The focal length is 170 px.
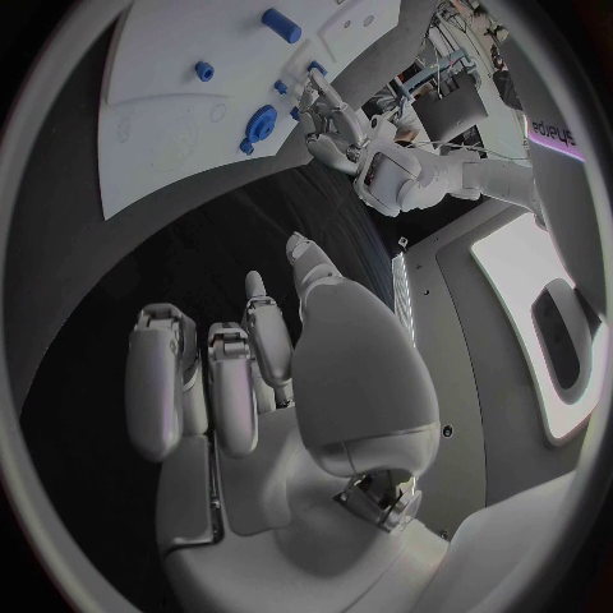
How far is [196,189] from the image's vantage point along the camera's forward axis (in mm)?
246

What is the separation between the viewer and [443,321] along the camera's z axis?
149.6 centimetres

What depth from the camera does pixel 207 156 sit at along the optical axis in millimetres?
194

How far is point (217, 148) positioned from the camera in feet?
0.653

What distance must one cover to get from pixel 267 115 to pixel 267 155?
0.514 feet

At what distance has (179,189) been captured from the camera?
207mm

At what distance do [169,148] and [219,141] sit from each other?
3.32 inches

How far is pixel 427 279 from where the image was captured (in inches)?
77.82

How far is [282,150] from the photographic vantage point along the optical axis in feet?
1.362

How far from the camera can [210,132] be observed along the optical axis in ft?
0.523

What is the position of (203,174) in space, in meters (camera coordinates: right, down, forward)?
(-0.169, -0.182, 0.235)

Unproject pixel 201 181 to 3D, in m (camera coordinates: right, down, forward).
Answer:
(-0.179, -0.177, 0.244)

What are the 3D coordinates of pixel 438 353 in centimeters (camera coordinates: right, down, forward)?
(135.2, 37.1, 136.2)

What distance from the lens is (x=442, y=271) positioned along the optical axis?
185.0 cm
